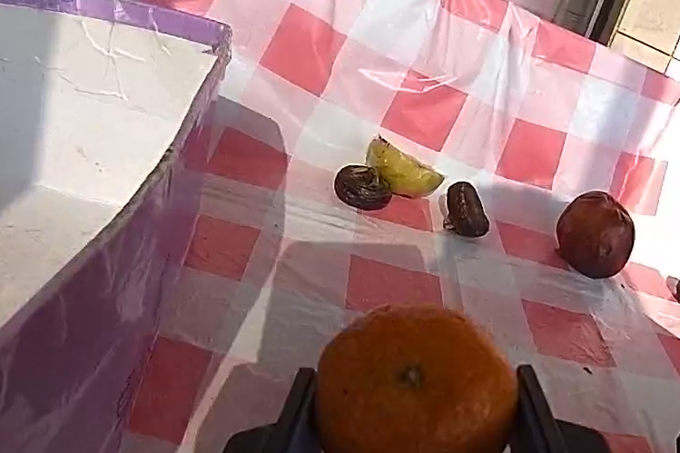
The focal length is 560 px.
1. Tell me the distance from the viewpoint to the red-brown round fruit at pixel 595,228. (in inches) No need to be exact. Format: JSON
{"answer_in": 16}
2. How much is the distance from the small dark fruit at pixel 363,187 to the orange at pixel 413,388 (inches)? No need to be exact. Format: JSON
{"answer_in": 12}
3. Does a 2 in opening suffice to grasp the red-brown round fruit at pixel 595,228 across its width? Format: JSON
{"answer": false}
4. Work out how far the small dark fruit at pixel 363,187 is from the camera's viewpoint. (in inches) No need to be exact. Format: JSON
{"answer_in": 15}
